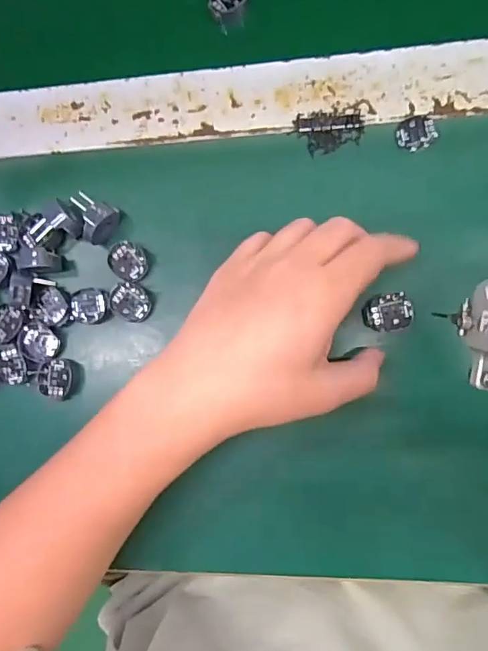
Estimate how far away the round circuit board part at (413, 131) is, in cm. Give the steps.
Edge pixels: (394, 134), (438, 134)
Actual size: about 2.9 cm
Size in pixels = 438 - 394 = 44 px
Focal length: about 500 px
Distance = focal length * actual size / size in pixels = 500 * 2.9 / 44 = 33.0 cm
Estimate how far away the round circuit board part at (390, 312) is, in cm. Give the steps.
Edge pixels: (361, 312), (414, 312)
Actual size: about 3.4 cm
Size in pixels = 414 - 361 = 53 px
Distance = focal length * actual size / size in pixels = 500 * 3.4 / 53 = 32.1 cm
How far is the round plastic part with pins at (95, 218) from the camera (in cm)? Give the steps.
Edge pixels: (69, 199), (120, 223)
Actual size: about 3.9 cm
Size in pixels = sqrt((120 - 69)^2 + (223 - 199)^2) = 56 px
Distance = focal length * actual size / size in pixels = 500 * 3.9 / 56 = 34.8 cm
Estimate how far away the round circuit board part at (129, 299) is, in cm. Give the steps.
Edge pixels: (110, 302), (153, 302)
Actual size: about 3.0 cm
Size in pixels = 153 - 110 = 43 px
Distance = focal length * actual size / size in pixels = 500 * 3.0 / 43 = 34.9 cm
